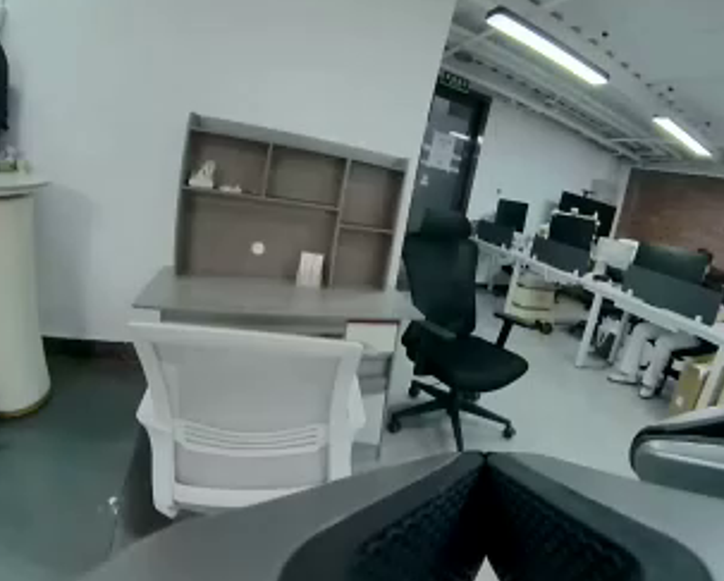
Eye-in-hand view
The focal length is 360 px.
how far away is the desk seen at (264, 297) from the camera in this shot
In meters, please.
1.382 m.

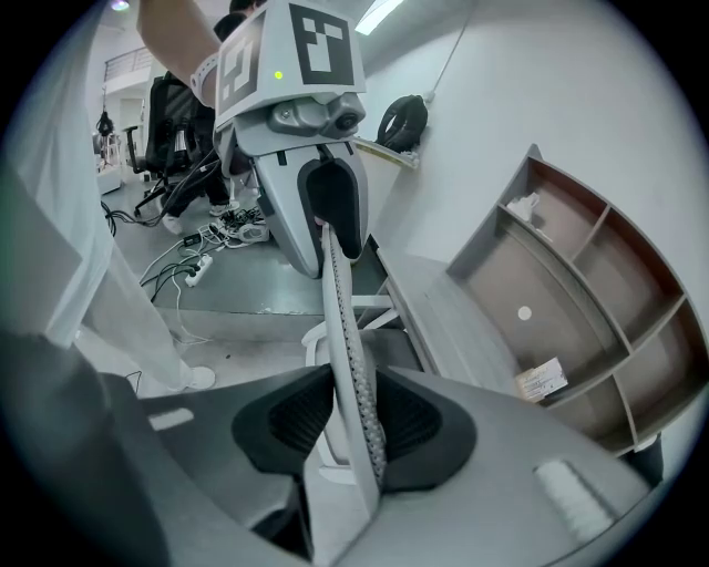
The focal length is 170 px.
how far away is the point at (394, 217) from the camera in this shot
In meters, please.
1.192 m.

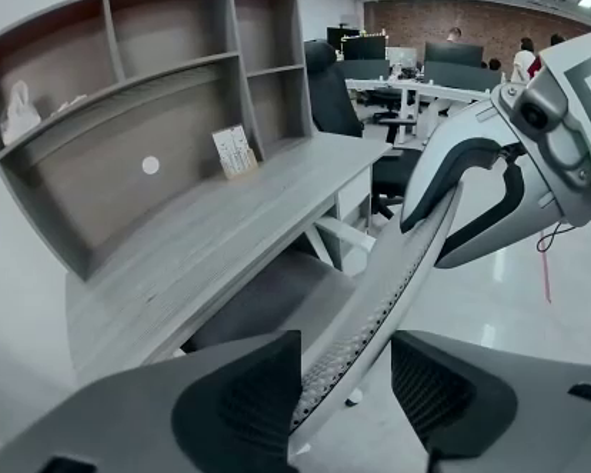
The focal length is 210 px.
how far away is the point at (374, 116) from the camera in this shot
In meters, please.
3.450 m.

